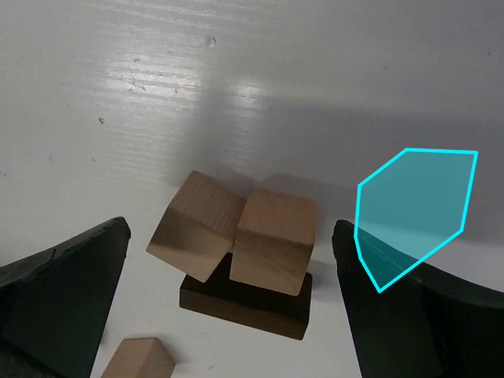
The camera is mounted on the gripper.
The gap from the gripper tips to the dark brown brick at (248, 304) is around 3.9 cm.
